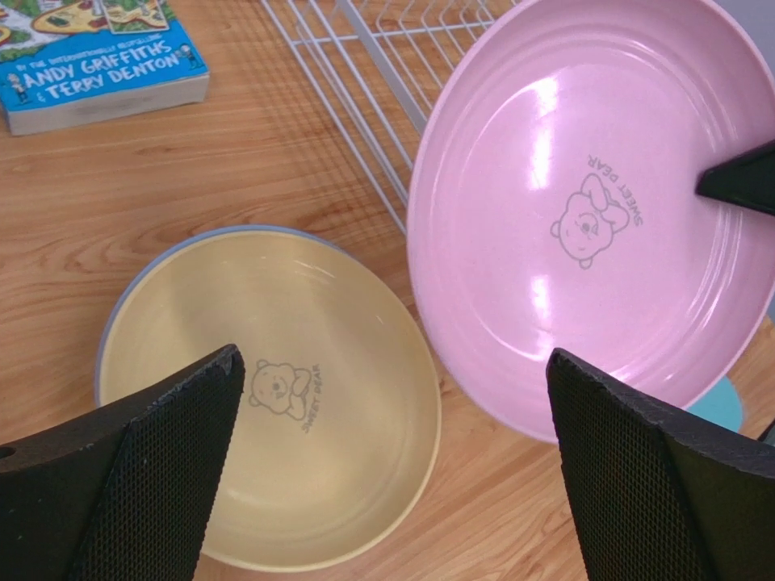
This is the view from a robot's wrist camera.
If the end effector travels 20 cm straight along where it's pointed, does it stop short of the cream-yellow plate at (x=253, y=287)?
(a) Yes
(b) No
b

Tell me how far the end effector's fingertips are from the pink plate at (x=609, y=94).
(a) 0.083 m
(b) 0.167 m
b

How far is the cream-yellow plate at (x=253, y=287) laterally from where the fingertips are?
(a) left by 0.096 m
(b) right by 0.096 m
a

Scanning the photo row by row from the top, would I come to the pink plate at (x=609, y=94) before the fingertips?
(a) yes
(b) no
a

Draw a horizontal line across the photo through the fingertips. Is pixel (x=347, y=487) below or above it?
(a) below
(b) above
a

